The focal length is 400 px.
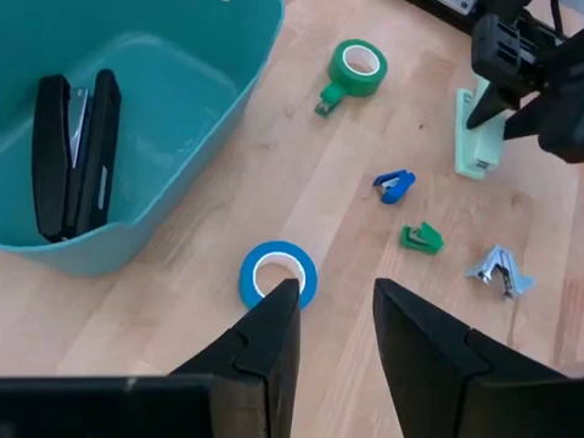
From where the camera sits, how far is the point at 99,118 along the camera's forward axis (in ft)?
1.076

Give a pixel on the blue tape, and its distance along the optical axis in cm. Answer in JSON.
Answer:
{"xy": [270, 270], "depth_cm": 33.0}

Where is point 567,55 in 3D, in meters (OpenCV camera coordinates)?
(0.223, -0.133, 0.313)

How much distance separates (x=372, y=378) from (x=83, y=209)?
10.33 inches

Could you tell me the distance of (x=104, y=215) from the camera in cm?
31.4

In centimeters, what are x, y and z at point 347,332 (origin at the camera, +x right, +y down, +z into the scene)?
(4.7, 9.7, 33.3)

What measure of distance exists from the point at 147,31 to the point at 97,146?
0.165 metres

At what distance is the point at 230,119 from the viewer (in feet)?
1.089

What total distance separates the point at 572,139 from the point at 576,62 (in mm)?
64

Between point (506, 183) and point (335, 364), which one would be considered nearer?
point (335, 364)

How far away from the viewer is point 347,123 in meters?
0.422

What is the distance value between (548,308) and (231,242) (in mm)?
316

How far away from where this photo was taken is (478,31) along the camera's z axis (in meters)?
0.333

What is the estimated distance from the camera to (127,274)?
0.315 m

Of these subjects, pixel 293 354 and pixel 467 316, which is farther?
pixel 467 316

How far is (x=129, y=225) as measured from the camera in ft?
0.779

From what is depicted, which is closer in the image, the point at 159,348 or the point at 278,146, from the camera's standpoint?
the point at 159,348

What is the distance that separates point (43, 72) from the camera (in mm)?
348
